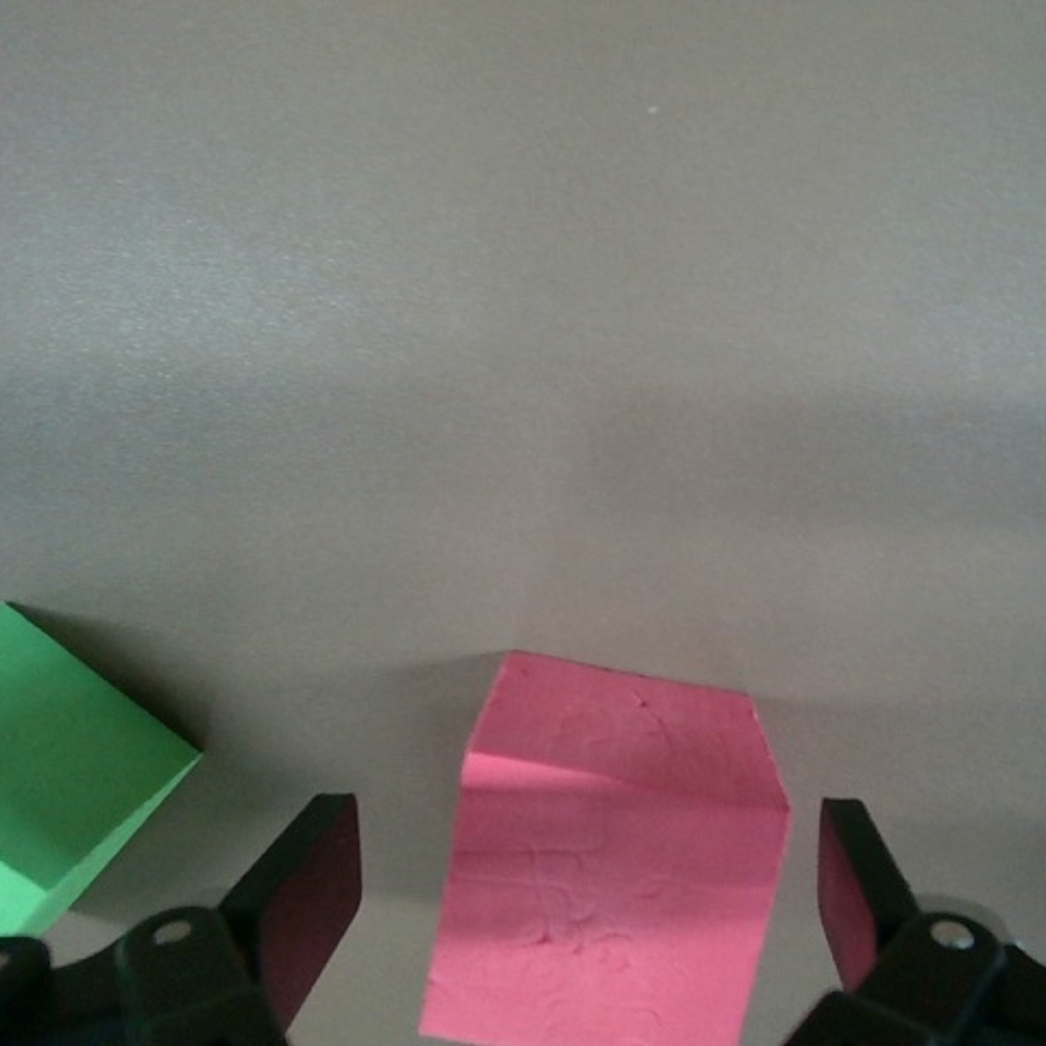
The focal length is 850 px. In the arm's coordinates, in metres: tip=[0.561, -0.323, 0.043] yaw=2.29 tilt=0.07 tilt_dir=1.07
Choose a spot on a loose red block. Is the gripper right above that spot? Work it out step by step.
Loose red block: at (615, 874)
Spot straight below the gripper: (588, 851)
Error right in the image ~ 0.006 m
Error up in the image ~ 0.000 m
Image right, in the arm's axes = (cos(yaw), sin(yaw)) = (cos(2.29), sin(2.29)) = (-0.659, 0.752)
Image up, in the arm's axes = (-sin(yaw), cos(yaw)) = (-0.752, -0.659)
Move = error right * image right + error up * image up = 0.006 * (-0.659, 0.752) + 0.000 * (-0.752, -0.659) = (-0.004, 0.005) m
Goal = tip + move = (0.561, -0.323) + (-0.004, 0.005) = (0.557, -0.318) m
Distance to move = sqrt((-0.004)**2 + 0.005**2) = 0.006 m
Lined up (within 0.02 m)? 0.006 < 0.02, so yes
